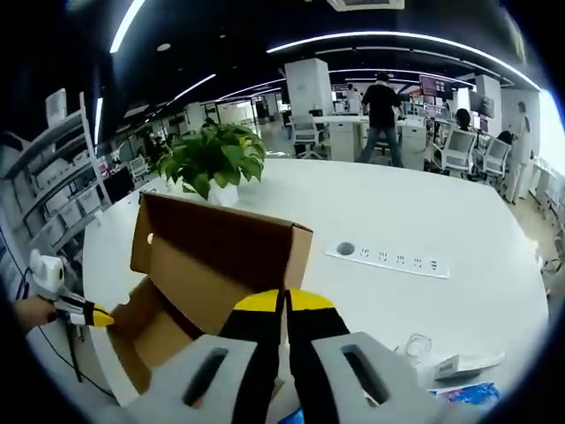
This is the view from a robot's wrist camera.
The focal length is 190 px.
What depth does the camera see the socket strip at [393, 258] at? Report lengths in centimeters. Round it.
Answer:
34 cm.
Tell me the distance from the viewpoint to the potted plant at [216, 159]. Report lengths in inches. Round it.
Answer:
20 in.
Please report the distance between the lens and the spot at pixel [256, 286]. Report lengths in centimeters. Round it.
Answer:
16 cm.
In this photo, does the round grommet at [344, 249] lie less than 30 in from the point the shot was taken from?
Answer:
Yes.
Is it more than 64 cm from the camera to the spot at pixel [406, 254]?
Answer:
No.
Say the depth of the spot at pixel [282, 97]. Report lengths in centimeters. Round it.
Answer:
511 cm.
